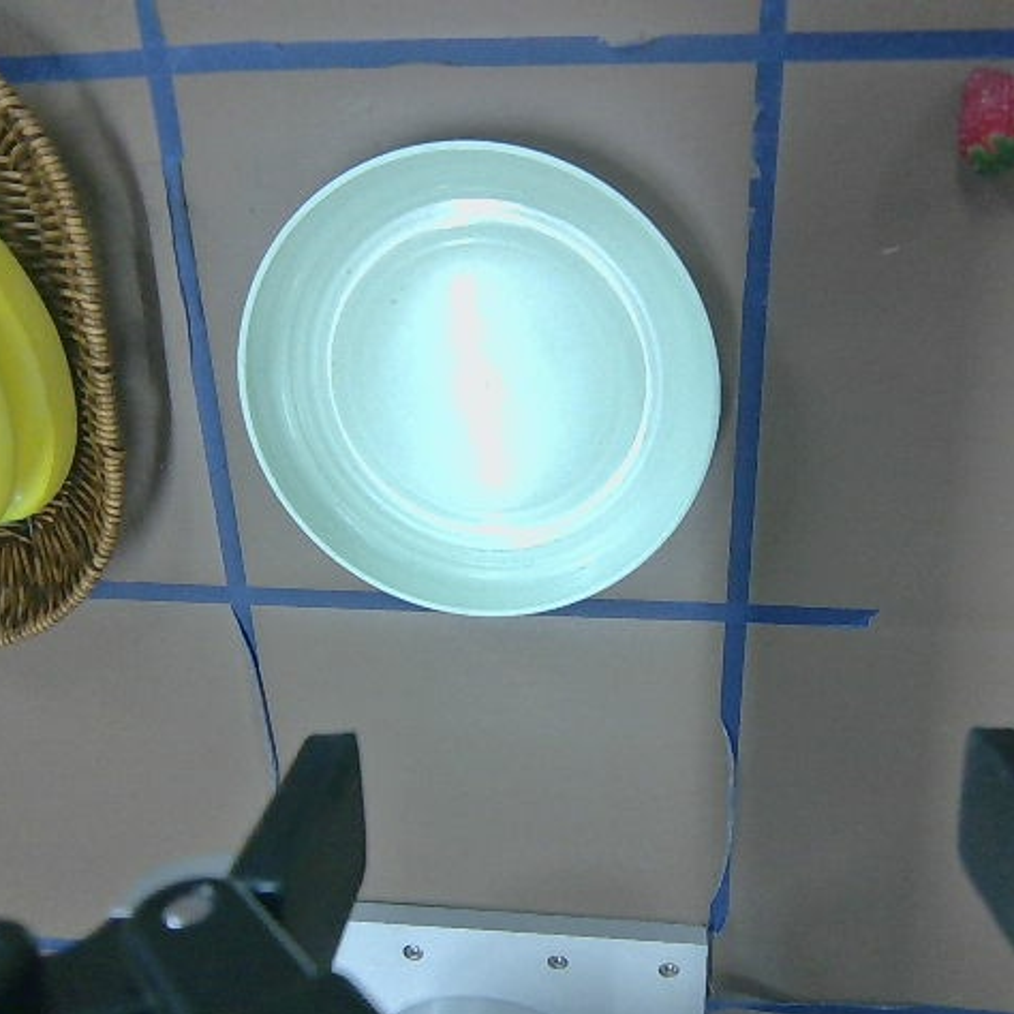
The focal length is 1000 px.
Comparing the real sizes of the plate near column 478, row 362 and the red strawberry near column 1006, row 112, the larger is the plate.
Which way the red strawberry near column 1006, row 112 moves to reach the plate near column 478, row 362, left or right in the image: left.
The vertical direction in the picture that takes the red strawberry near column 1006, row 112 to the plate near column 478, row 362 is down.
